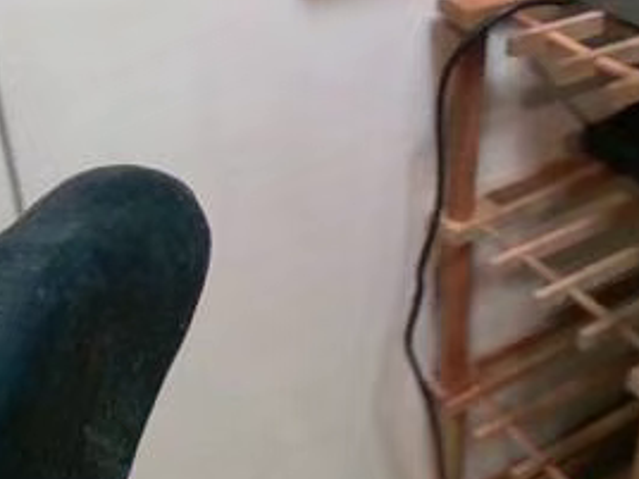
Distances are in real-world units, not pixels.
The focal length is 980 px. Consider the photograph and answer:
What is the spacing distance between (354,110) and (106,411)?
23.90 inches

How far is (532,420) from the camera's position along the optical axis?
91.7 centimetres

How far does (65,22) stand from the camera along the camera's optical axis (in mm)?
539

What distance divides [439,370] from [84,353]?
0.789 m

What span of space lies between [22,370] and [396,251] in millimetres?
713

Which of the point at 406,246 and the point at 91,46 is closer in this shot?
the point at 91,46

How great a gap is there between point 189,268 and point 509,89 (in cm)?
64.6

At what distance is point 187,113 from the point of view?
0.611m

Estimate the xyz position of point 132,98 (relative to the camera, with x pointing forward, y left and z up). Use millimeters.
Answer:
(585, 111, 84)

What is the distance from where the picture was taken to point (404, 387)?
0.870m

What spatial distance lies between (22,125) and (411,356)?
39.1 centimetres

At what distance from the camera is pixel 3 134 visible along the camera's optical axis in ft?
1.818

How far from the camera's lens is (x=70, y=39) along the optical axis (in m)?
0.546

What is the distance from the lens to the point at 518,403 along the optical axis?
91.6 cm

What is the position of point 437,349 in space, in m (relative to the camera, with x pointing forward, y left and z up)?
(0.839, -0.102, -0.093)

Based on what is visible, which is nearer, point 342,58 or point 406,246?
point 342,58

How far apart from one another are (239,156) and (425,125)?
154 millimetres

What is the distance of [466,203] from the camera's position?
0.747 m

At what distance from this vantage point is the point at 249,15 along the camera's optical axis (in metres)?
0.597

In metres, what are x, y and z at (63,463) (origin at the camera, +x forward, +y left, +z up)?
(0.075, 0.018, -0.016)
